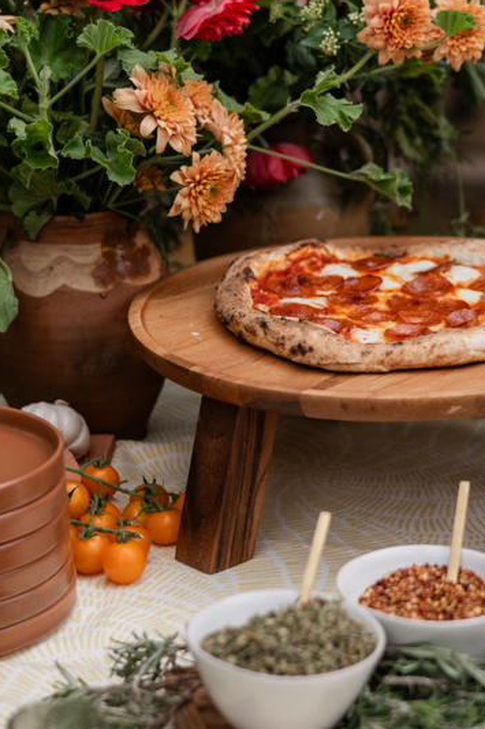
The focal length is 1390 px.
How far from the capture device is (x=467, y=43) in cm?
171

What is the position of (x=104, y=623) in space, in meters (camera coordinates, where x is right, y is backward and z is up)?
(-0.14, -1.52, -0.27)

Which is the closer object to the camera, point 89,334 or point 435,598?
point 435,598

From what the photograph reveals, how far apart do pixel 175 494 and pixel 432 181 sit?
0.72 m

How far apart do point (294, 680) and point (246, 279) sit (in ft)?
2.31

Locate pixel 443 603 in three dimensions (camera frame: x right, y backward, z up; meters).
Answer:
(0.18, -1.29, -0.22)

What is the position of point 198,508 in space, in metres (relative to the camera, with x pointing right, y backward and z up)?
(-0.05, -1.62, -0.16)

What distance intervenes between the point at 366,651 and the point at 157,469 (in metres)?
0.75

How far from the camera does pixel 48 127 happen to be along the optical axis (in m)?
1.58

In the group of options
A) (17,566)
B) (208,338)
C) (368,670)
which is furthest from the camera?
(208,338)

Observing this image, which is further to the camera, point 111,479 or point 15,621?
point 111,479

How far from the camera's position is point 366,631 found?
1208 mm

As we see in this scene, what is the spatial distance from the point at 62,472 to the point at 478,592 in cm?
44

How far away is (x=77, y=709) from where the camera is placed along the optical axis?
116 cm

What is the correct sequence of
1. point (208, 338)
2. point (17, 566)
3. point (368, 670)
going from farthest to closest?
point (208, 338), point (17, 566), point (368, 670)

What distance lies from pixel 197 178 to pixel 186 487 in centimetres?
37

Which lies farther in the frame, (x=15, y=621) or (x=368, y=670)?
(x=15, y=621)

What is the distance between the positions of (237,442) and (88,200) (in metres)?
0.39

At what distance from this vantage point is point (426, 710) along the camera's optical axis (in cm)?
122

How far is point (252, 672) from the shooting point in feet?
3.75

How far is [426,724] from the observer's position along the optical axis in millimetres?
1220

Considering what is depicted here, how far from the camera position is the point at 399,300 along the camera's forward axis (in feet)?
5.69

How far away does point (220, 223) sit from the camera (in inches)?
80.4
